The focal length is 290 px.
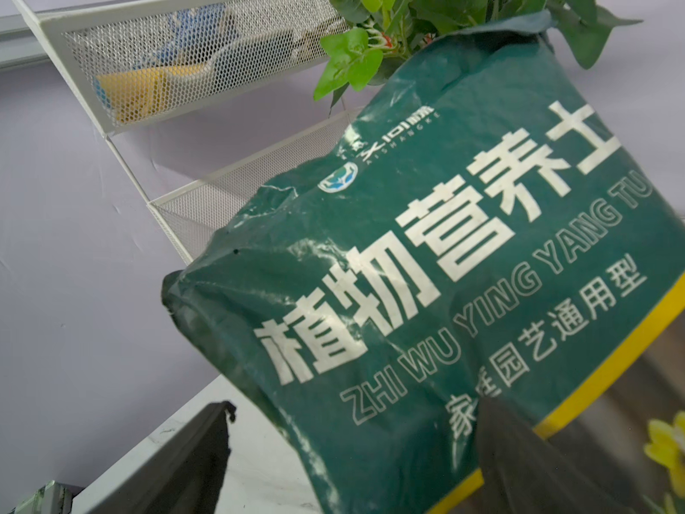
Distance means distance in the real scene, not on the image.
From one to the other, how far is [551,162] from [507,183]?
0.060 feet

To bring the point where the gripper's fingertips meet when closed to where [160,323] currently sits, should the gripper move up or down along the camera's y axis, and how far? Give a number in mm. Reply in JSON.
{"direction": "down", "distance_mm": 34}

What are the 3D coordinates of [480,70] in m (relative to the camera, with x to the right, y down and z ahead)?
(0.059, -0.074, 0.119)

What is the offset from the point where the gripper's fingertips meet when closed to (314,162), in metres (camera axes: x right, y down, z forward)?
(-0.016, -0.091, 0.041)

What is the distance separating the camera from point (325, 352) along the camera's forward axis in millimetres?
94

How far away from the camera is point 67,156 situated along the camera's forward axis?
11.98 inches

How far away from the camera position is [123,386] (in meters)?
0.390

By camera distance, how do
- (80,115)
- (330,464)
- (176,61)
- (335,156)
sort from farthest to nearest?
1. (80,115)
2. (176,61)
3. (335,156)
4. (330,464)

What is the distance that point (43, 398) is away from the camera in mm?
345

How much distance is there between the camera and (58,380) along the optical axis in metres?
0.349

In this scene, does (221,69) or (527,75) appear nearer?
(527,75)

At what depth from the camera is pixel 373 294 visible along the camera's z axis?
0.098 meters

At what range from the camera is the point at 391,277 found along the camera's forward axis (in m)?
0.099

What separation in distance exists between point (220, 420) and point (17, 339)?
15.27 inches

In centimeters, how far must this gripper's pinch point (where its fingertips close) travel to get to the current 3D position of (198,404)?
38.2

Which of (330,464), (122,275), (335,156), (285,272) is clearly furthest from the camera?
(122,275)

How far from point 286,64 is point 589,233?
295 mm

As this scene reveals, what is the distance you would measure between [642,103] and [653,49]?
0.054 metres

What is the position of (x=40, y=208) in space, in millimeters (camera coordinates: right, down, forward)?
(-312, -47, 303)

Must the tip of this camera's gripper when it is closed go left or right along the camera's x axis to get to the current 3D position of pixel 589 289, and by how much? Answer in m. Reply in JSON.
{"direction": "right", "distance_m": 0.075}

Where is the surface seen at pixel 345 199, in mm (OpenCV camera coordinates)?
(1, -21, 115)

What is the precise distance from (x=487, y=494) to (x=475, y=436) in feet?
0.039

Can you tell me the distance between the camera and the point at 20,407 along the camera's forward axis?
0.336 meters

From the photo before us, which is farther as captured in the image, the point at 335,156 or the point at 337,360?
the point at 335,156

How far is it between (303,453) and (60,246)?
1.264 feet

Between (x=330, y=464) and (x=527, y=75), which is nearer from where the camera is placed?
(x=330, y=464)

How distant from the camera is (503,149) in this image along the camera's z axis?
10.9cm
